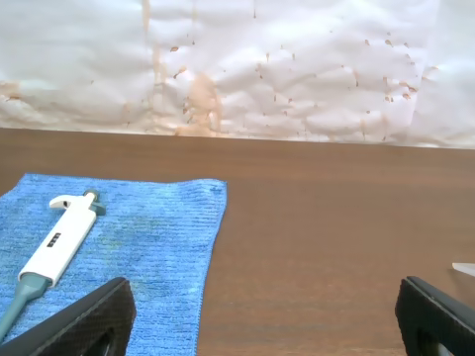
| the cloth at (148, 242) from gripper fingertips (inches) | 11.1 |
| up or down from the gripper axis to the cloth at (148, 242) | down |
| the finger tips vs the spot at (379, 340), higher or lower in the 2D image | higher |
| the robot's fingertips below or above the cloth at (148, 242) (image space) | below |
